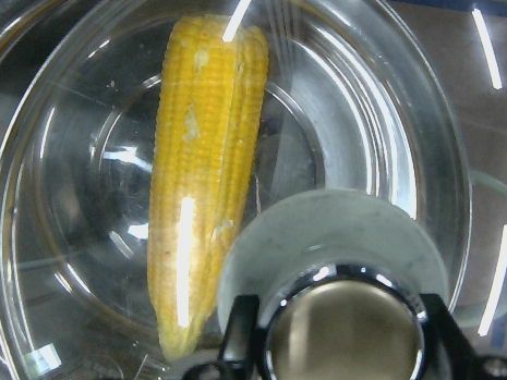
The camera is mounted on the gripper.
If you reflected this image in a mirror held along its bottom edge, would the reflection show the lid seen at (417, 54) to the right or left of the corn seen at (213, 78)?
right
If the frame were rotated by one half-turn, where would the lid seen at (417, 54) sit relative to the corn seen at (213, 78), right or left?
left
